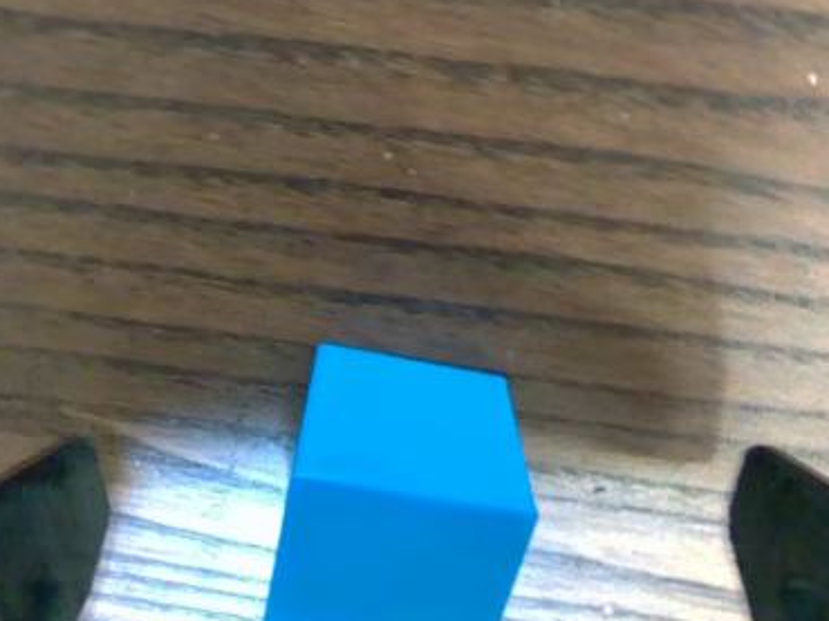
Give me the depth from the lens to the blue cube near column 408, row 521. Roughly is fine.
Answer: 8 centimeters.
